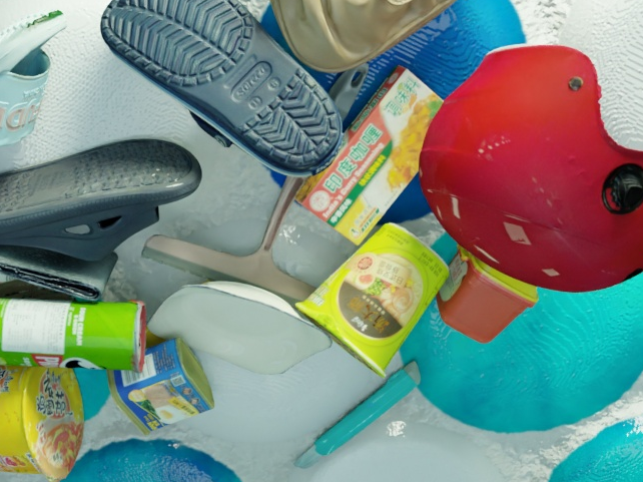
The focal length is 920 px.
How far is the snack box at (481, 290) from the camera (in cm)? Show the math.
Edge pixels: (450, 261), (533, 305)
Physical size across the line of sight ≈ 9.3 cm
Apparent size = √((533 - 450)² + (305 - 261)²) = 94 px
Depth = focal length · physical size / apparent size = 920 · 9.3 / 94 = 91.0 cm
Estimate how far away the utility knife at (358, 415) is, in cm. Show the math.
Edge pixels: (297, 467), (418, 368)
Physical size across the line of sight ≈ 17.2 cm
Apparent size = √((418 - 297)² + (467 - 368)²) = 156 px
Depth = focal length · physical size / apparent size = 920 · 17.2 / 156 = 101.4 cm
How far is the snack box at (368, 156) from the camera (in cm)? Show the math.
Edge pixels: (431, 89), (325, 222)
Physical size across the line of sight ≈ 16.2 cm
Apparent size = √((431 - 325)² + (222 - 89)²) = 170 px
Depth = focal length · physical size / apparent size = 920 · 16.2 / 170 = 87.7 cm
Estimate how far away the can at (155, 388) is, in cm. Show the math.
Edge pixels: (117, 405), (202, 367)
Physical size across the line of sight ≈ 9.9 cm
Apparent size = √((202 - 117)² + (405 - 367)²) = 93 px
Depth = focal length · physical size / apparent size = 920 · 9.9 / 93 = 97.9 cm
